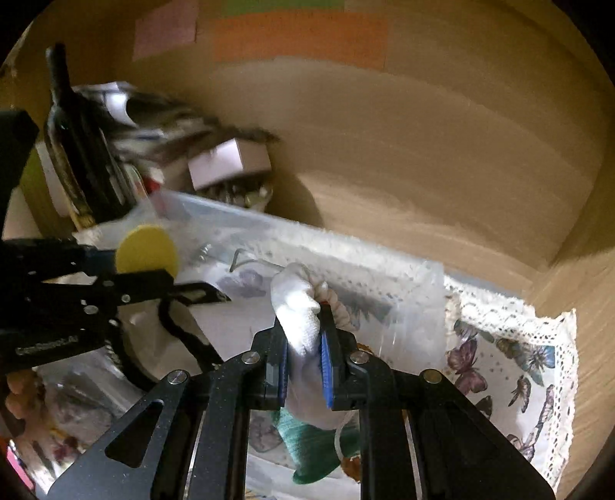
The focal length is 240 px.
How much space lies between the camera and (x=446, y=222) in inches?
9.88

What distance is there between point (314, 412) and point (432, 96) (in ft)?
0.893

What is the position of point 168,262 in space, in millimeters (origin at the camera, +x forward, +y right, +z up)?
(141, -89, -5)

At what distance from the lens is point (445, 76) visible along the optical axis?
5.87 inches

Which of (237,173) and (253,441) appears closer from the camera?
(253,441)

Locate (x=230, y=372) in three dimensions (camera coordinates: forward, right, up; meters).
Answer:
(0.068, -0.023, -0.038)

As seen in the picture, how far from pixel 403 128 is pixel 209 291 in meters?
0.241

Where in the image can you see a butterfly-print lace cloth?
[511, 362]

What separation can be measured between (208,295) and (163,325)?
0.049 metres

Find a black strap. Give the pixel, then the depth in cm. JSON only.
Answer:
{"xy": [180, 334], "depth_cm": 15.7}

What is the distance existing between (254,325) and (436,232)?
0.819 ft

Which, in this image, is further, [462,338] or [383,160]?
[383,160]

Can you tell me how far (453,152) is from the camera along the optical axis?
19.8cm

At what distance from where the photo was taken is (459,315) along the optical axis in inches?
7.62

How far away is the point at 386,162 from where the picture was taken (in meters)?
0.239

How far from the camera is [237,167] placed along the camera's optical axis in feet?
0.744

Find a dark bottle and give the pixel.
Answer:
[73,138]

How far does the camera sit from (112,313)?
0.095 meters

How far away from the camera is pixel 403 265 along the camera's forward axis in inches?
6.33

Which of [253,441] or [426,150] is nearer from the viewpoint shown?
[253,441]
